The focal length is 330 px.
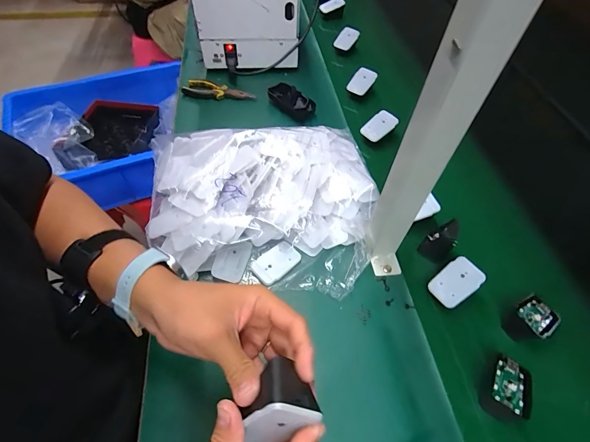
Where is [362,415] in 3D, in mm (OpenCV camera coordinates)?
(77, 222, 372)

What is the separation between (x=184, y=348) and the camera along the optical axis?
0.809 ft

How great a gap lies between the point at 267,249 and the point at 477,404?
328mm

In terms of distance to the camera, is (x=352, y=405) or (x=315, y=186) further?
(x=315, y=186)

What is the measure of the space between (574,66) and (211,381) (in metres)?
1.519

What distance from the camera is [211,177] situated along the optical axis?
1.594 feet

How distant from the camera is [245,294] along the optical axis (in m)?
0.274

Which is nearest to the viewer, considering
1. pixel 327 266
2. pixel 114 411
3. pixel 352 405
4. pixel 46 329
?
pixel 46 329

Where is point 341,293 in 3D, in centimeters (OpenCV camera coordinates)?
(6.4, 10.0, 44.8)

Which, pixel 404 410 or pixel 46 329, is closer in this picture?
pixel 46 329

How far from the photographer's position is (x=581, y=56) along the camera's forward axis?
44.76 inches

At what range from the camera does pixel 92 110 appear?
0.946 m

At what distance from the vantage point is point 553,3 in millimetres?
1112

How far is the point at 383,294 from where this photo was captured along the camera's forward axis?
1.486 feet

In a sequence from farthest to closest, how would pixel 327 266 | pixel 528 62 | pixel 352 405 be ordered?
pixel 528 62
pixel 327 266
pixel 352 405

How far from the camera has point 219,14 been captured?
2.199 ft

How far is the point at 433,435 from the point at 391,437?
0.044 metres

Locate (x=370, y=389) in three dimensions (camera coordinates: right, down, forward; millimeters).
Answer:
(89, 199, 386)

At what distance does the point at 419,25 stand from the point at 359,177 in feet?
3.943

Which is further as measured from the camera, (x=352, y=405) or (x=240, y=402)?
(x=352, y=405)

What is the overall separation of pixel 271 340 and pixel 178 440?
7.54 inches

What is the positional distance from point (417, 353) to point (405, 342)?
17 millimetres

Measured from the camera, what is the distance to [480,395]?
393 millimetres
